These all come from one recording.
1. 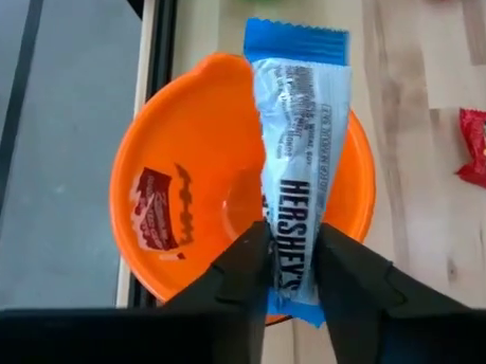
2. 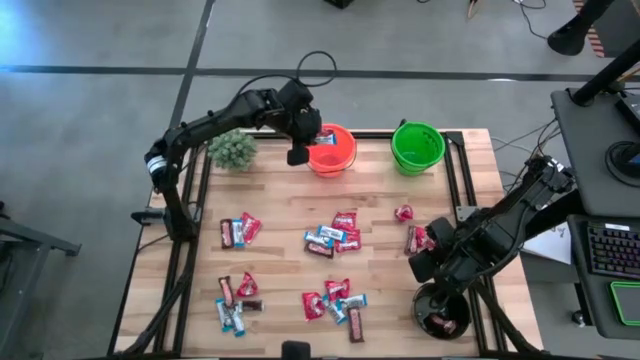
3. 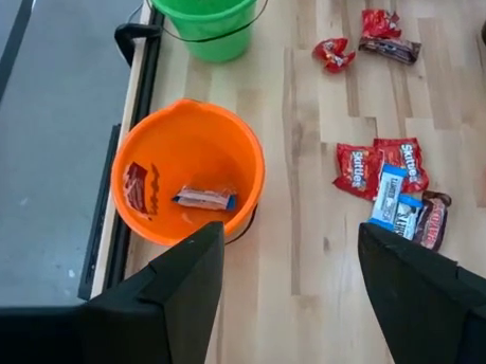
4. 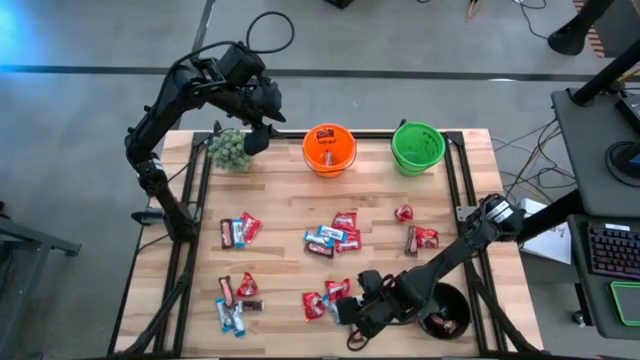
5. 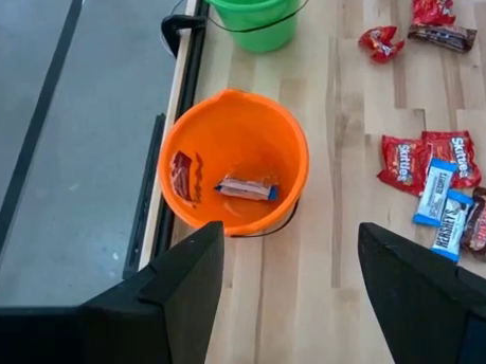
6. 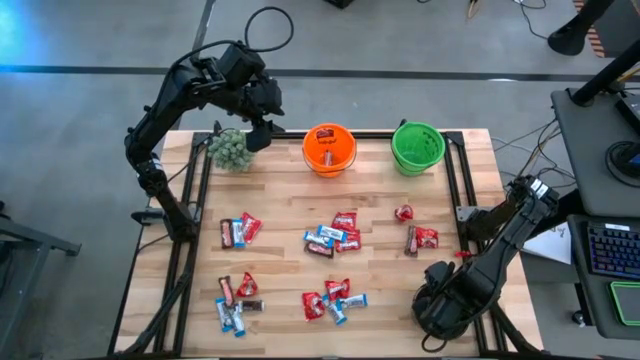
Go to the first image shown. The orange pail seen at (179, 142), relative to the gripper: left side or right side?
left
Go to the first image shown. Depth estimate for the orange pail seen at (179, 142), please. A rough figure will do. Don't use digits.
twenty-seven centimetres
